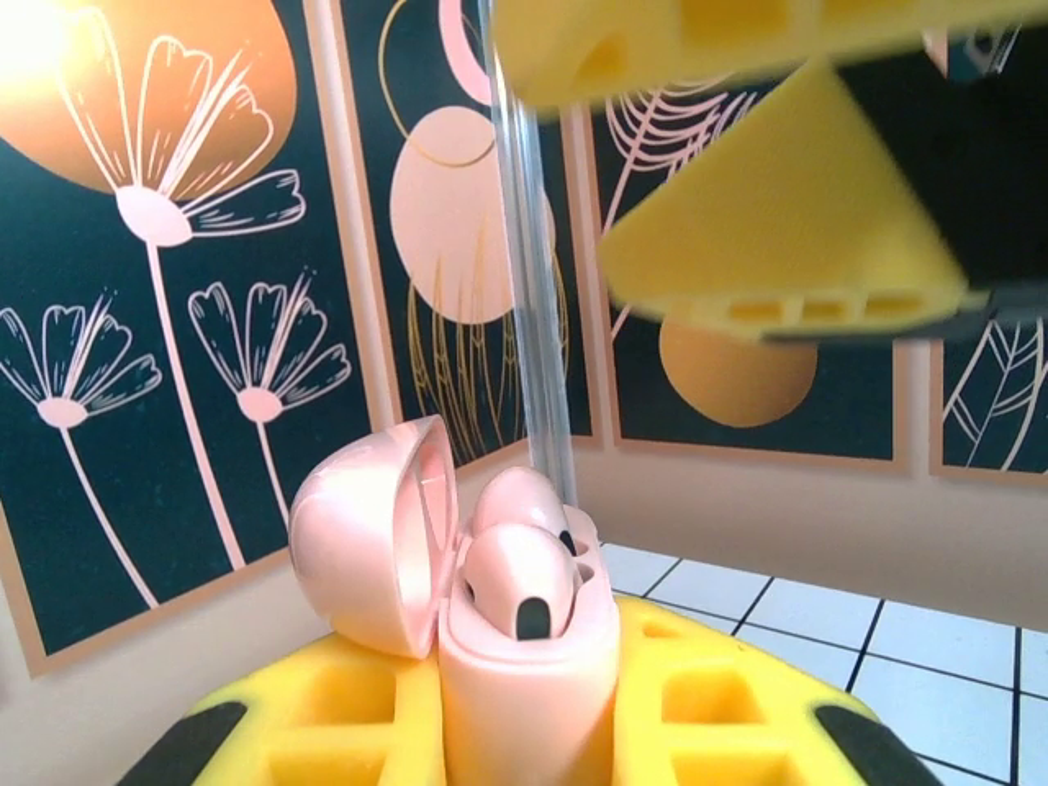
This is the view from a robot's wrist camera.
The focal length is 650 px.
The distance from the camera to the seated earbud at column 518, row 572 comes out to 66 millimeters.
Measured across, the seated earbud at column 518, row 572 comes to 12 millimeters.
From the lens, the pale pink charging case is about 65 millimeters away.
